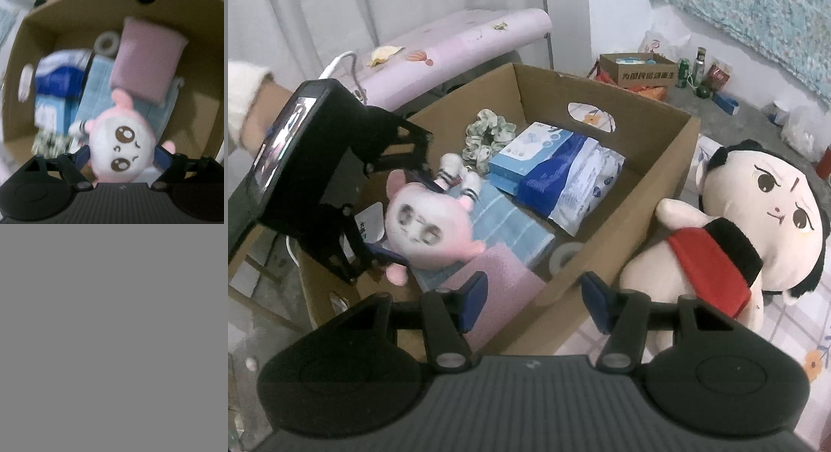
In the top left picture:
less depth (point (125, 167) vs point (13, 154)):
point (125, 167)
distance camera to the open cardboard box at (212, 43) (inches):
4.8
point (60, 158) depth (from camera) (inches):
3.6
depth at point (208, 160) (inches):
2.9
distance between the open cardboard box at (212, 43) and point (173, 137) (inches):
6.1
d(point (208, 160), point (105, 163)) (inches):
3.8
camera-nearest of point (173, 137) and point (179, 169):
point (179, 169)
